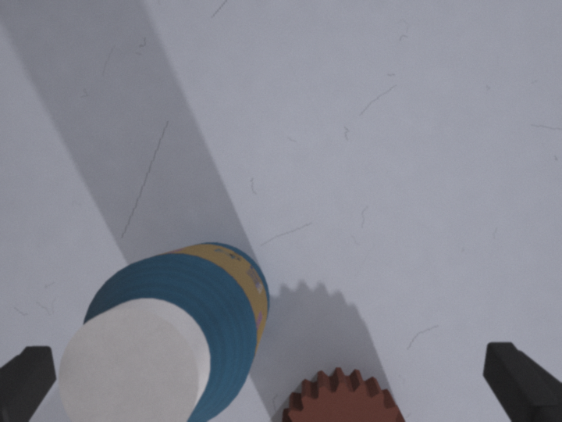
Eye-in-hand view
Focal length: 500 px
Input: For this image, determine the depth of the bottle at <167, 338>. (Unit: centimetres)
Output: It's 10.5cm away.
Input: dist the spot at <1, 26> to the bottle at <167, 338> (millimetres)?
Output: About 172mm, straight-line.
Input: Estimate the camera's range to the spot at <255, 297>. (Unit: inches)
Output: About 6.2in.
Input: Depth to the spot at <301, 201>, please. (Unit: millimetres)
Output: Roughly 202mm from the viewpoint.
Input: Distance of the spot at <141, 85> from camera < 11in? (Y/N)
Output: Y
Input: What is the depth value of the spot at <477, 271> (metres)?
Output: 0.199m.
